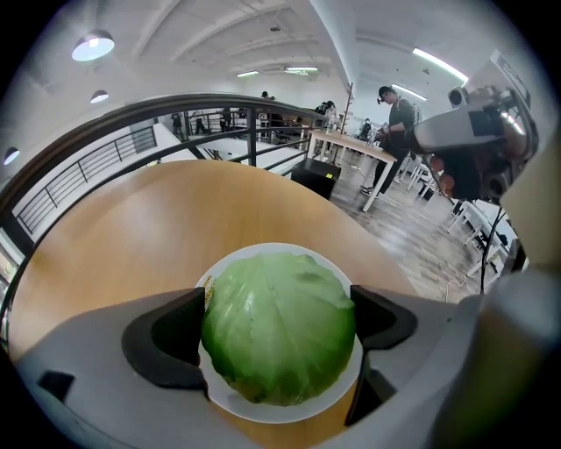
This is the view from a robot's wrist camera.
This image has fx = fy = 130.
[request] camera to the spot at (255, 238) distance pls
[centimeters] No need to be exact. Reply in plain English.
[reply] Measured from the camera, the spot at (255, 238) is 15cm away.
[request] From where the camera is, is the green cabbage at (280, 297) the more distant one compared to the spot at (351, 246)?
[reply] nope
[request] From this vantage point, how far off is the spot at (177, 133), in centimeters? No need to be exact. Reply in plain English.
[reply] From the viewpoint of this photo, the spot at (177, 133) is 398cm away.
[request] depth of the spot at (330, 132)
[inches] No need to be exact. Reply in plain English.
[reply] The spot at (330, 132) has a depth from the camera of 55in.
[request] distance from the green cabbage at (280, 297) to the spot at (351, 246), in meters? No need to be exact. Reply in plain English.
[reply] The direct distance between the green cabbage at (280, 297) and the spot at (351, 246) works out to 0.12m.
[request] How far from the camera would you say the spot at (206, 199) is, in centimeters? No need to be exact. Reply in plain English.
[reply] The camera is separated from the spot at (206, 199) by 20cm.
